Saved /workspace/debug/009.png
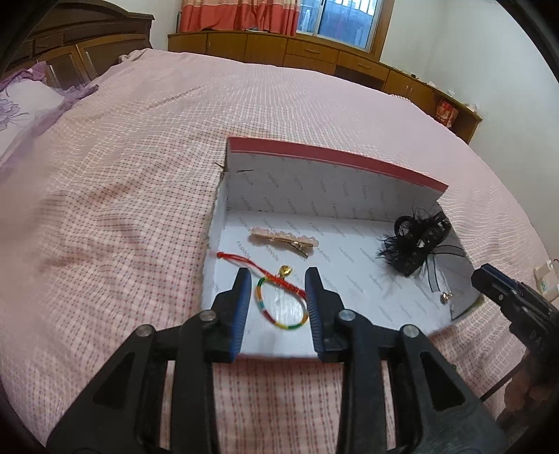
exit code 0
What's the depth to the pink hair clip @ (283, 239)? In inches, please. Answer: 8.2 in
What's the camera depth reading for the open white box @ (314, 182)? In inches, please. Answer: 8.5 in
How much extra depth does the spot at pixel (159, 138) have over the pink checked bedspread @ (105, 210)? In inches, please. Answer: 4.4 in
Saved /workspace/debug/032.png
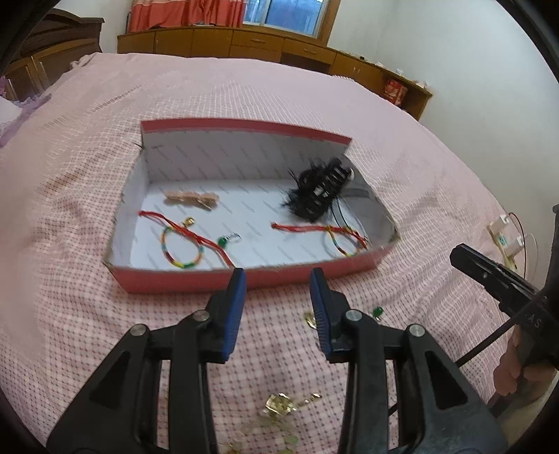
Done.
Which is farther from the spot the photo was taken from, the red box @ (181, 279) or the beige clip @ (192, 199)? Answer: The beige clip
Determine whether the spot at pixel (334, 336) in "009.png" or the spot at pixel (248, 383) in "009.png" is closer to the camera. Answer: The spot at pixel (334, 336) in "009.png"
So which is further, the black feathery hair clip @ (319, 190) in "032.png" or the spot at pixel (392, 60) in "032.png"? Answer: The spot at pixel (392, 60) in "032.png"
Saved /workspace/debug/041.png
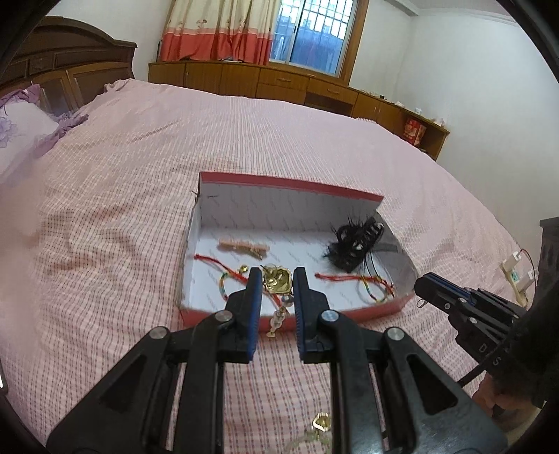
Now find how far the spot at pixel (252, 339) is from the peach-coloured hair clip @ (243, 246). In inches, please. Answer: 8.0 in
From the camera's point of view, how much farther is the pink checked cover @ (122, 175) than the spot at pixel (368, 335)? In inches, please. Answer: 10.5 in
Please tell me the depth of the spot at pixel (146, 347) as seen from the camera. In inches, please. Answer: 2.2 in
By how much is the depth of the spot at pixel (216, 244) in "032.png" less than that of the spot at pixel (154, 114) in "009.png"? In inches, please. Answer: 6.9 in
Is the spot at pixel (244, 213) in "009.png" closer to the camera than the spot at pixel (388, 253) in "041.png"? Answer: Yep
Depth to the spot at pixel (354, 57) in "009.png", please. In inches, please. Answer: 61.8 in
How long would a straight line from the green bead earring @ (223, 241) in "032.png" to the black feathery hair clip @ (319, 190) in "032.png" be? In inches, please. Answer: 4.9 in
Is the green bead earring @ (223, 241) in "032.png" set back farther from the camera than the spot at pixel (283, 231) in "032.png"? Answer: Nope
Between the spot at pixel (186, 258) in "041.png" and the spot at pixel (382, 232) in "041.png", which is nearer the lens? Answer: The spot at pixel (186, 258) in "041.png"
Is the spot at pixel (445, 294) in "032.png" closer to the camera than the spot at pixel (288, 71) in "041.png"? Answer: Yep
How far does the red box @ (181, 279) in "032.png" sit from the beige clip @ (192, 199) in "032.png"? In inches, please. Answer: 4.7 in
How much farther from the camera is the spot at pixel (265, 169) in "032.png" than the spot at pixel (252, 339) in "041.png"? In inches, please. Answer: 8.4 in
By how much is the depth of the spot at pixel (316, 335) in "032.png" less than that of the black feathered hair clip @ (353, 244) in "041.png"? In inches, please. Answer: 4.4 in
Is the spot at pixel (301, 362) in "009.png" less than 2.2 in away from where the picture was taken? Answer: Nope
